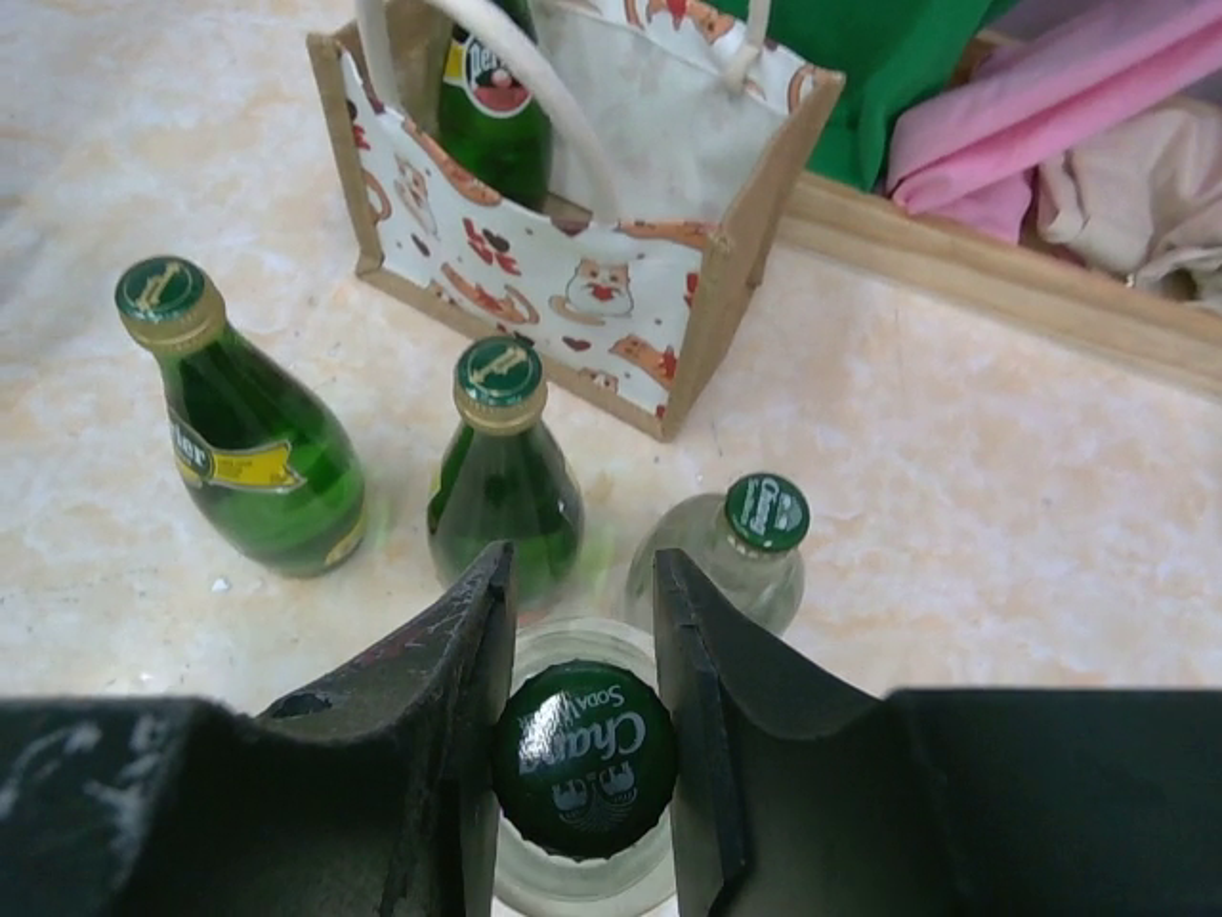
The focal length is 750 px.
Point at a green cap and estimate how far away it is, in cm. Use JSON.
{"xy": [583, 744], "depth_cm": 10.1}
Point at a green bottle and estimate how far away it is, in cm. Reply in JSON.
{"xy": [270, 469], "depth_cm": 27.6}
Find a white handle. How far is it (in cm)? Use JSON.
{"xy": [516, 52], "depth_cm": 21.6}
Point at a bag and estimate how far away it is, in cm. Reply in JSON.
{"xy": [631, 281], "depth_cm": 33.7}
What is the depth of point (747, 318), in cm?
47.6
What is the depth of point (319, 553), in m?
0.34
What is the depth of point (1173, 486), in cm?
45.6
